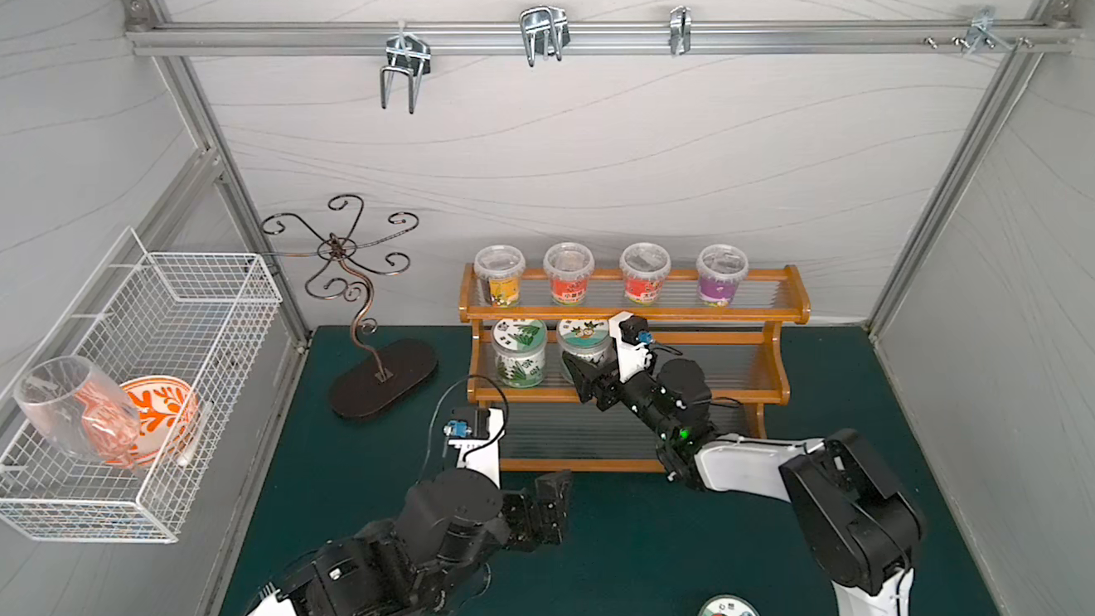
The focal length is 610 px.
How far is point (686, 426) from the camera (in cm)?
78.8
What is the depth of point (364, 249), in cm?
89.7
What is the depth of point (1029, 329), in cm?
87.8
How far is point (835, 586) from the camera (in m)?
0.579
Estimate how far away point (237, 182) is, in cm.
100.1
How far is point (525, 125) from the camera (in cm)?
93.8
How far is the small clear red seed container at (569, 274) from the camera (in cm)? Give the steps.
Actual size ≈ 9.0 cm
Endpoints: (569, 242), (569, 306)
Size in pixels = 306 - 242 = 64 px
Distance from the camera = focal length · actual size / size in pixels = 610 · 9.0 / 64 = 85.8 cm
